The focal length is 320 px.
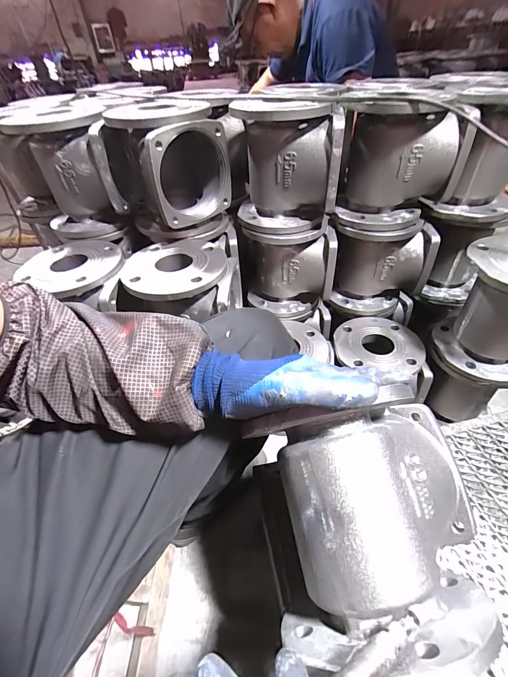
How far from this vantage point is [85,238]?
2.082 ft

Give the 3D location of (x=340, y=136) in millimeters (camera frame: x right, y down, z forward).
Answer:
(130, -305, 479)

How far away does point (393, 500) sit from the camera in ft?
0.88

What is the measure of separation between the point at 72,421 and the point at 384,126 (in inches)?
23.90

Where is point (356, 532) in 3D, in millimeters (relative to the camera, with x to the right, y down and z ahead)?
(83, 157, 257)

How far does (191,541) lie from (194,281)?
46.9cm

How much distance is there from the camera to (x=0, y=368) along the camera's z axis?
0.825 feet

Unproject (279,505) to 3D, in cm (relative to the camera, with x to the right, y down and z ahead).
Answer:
(3.5, 22.9, 43.6)

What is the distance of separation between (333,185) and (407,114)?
0.14 meters

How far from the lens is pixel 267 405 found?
0.26 meters

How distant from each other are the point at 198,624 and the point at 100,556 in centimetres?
35.4

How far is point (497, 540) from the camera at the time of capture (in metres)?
0.39

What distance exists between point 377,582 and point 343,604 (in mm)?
34

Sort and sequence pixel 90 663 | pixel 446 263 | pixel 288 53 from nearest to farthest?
pixel 90 663 → pixel 446 263 → pixel 288 53

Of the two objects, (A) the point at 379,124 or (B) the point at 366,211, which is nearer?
(A) the point at 379,124

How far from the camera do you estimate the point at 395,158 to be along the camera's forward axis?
52.5cm

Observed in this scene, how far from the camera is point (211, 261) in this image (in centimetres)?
54.9

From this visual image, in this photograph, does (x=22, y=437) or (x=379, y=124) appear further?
(x=379, y=124)

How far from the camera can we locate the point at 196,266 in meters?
0.54

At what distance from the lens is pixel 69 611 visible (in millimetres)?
254

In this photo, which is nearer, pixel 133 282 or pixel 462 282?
pixel 133 282

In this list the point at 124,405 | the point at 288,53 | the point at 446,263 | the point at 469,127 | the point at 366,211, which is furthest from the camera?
the point at 288,53

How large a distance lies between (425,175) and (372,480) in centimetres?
52.8
